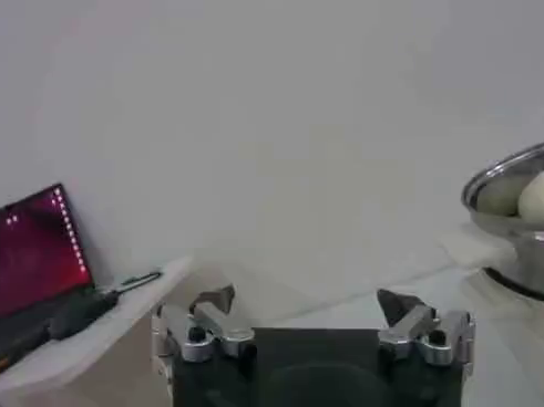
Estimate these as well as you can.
From the viewpoint of this photo, the spot at pixel column 14, row 96 is 33.9 inches away.
Between the spot at pixel column 383, row 175 and the spot at pixel column 193, row 228, the one more in the foreground is the spot at pixel column 383, row 175.
The spot at pixel column 93, row 304 has a depth from the camera of 24.4 inches.
Between the spot at pixel column 105, row 345 and the spot at pixel column 153, row 62, the object deeper in the scene is the spot at pixel column 153, row 62.
The spot at pixel column 6, row 186 appears at a camera distance of 36.1 inches.
